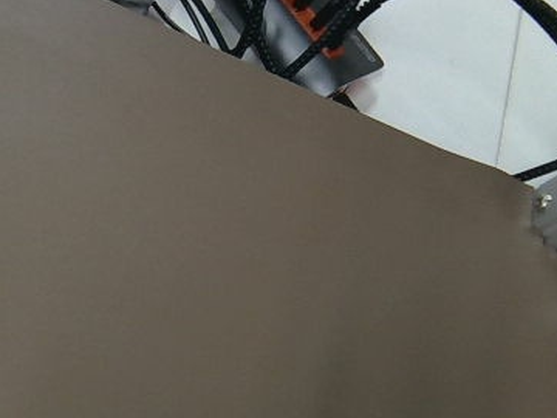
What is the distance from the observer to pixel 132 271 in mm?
280

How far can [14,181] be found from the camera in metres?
0.276

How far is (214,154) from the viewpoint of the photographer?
31.4cm

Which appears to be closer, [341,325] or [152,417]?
[152,417]

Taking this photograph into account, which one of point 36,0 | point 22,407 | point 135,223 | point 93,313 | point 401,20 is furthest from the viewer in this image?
point 401,20

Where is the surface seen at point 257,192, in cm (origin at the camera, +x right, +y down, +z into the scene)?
(-0.9, -0.7, 31.4)

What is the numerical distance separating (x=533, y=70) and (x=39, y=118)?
35.8 centimetres

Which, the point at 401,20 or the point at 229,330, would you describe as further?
the point at 401,20

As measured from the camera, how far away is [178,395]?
10.54 inches

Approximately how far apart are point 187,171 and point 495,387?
0.163 meters

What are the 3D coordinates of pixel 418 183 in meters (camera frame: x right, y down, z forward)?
(0.065, -0.012, 0.346)

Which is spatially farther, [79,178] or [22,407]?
[79,178]

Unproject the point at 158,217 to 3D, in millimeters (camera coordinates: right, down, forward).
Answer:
(-49, 3, 293)

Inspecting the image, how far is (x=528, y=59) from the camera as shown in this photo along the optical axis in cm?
52.1

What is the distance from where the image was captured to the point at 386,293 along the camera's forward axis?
318 mm

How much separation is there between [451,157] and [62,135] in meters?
0.183

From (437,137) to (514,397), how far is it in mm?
191

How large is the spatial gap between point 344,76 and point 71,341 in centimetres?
23.2

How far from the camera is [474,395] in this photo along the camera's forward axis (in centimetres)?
31.5

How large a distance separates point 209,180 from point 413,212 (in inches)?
3.83

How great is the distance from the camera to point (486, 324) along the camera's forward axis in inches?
13.02

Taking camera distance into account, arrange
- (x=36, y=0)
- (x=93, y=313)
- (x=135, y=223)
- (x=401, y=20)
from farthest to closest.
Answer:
1. (x=401, y=20)
2. (x=36, y=0)
3. (x=135, y=223)
4. (x=93, y=313)

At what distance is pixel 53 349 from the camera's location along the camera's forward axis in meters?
0.257
